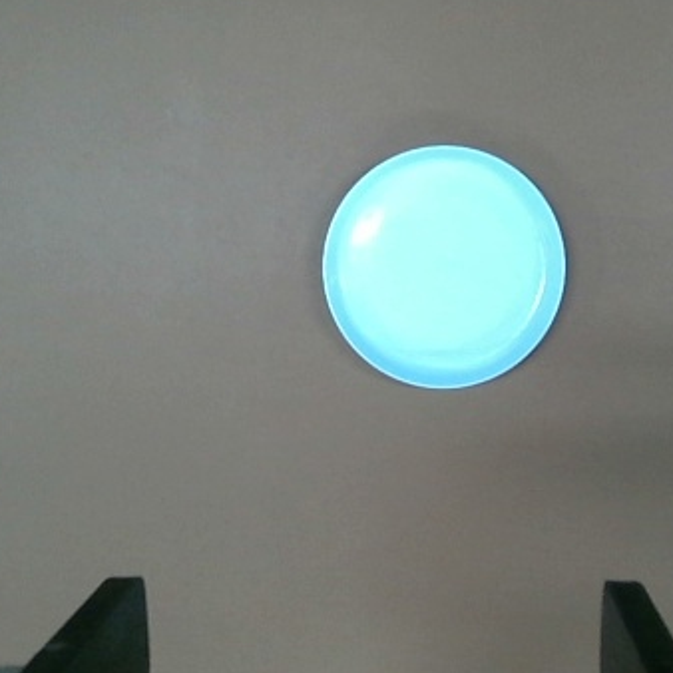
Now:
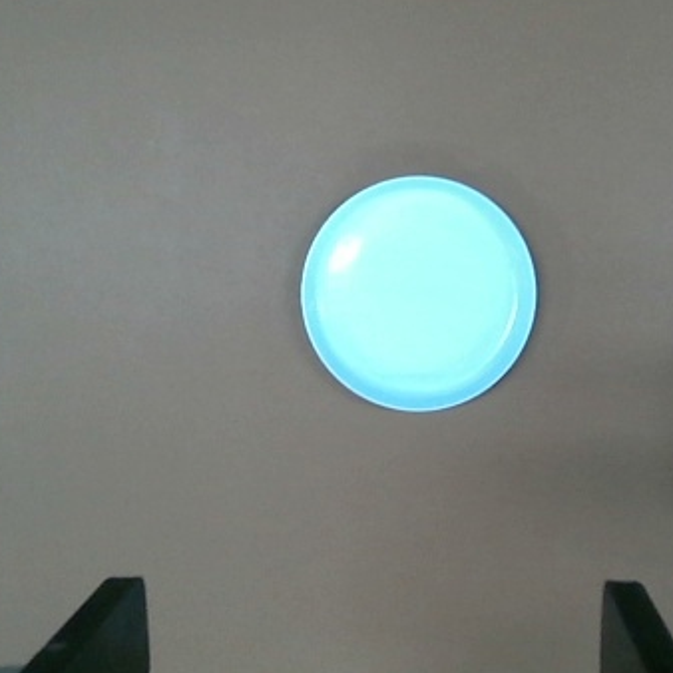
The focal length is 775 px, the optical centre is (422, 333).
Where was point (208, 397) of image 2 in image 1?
[227, 372]
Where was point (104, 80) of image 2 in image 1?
[120, 46]
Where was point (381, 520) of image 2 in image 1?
[403, 499]
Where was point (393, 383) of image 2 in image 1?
[416, 359]
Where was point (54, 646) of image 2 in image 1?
on the gripper
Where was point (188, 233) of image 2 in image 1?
[207, 205]
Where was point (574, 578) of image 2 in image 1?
[600, 560]
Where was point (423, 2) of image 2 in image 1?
out of view
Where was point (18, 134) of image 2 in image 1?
[34, 102]
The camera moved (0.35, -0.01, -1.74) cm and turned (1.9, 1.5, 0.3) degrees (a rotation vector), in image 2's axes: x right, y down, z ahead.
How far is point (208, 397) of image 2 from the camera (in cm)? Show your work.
In image 1: (227, 372)
Lens distortion: small
Corrected for the turn = (227, 372) rotated by (-1.9, -1.5, -0.3) degrees = (205, 399)
Disparity in x = 205 - 208 = -3 px, too small to triangulate
Depth: about 63.3 cm
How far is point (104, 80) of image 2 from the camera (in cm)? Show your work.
In image 1: (120, 46)
Lens distortion: small
Corrected for the turn = (120, 46) rotated by (-1.9, -1.5, -0.3) degrees = (99, 74)
Disparity in y = 74 - 80 = -6 px, too small to triangulate
Depth: about 61.8 cm
